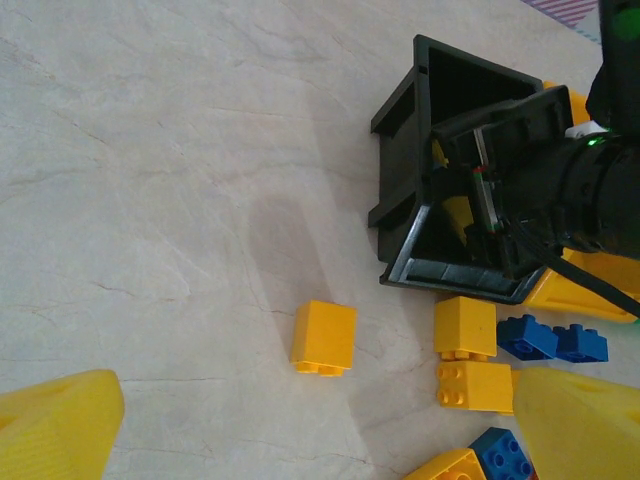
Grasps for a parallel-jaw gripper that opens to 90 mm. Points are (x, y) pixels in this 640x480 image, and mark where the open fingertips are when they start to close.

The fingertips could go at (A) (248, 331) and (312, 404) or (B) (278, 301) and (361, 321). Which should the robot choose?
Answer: B

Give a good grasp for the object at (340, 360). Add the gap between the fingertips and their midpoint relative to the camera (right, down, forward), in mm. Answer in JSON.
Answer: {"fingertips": [[278, 334], [354, 347]], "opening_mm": 54, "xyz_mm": [2, 67, 264]}

